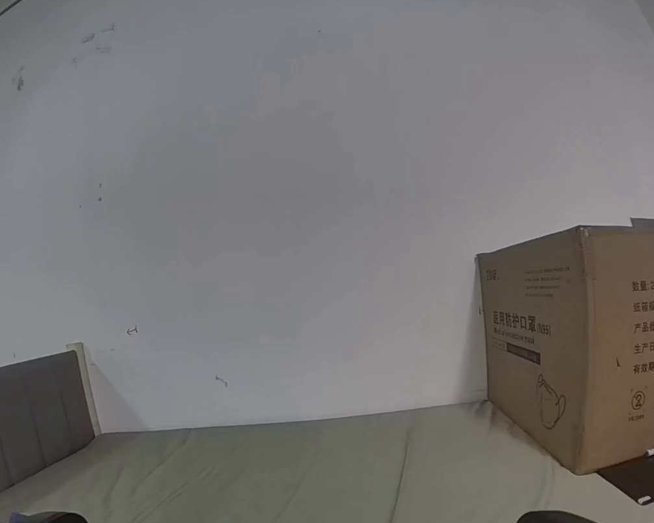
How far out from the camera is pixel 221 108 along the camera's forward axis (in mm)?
1300

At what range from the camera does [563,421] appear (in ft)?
2.097

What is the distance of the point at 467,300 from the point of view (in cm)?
119.1

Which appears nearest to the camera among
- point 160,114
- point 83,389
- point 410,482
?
point 410,482

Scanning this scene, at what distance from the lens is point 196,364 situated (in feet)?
3.963

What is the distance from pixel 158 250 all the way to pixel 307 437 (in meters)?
0.842

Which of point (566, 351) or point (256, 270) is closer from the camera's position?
point (566, 351)

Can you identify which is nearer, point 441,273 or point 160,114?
point 441,273

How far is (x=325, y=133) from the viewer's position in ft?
4.154

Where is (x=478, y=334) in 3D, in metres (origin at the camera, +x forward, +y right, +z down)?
(1.178, 0.522, 0.229)

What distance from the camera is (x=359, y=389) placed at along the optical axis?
117.3 cm

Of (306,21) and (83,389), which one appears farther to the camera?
(306,21)

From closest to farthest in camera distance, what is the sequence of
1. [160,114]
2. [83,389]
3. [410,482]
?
[410,482] → [83,389] → [160,114]

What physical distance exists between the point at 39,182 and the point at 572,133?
2.213 meters

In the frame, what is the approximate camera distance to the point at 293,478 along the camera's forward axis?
2.367 feet

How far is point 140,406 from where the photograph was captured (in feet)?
3.929

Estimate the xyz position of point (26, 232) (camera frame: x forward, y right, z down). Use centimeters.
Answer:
(129.3, -132.4, -20.8)

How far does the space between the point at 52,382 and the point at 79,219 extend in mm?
663

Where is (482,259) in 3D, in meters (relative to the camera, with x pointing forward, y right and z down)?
(1.156, 0.511, -0.022)

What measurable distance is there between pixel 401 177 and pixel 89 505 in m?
1.327

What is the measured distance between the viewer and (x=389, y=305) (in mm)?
1201

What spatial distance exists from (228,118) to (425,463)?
1.281 m

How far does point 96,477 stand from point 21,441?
12.19 inches
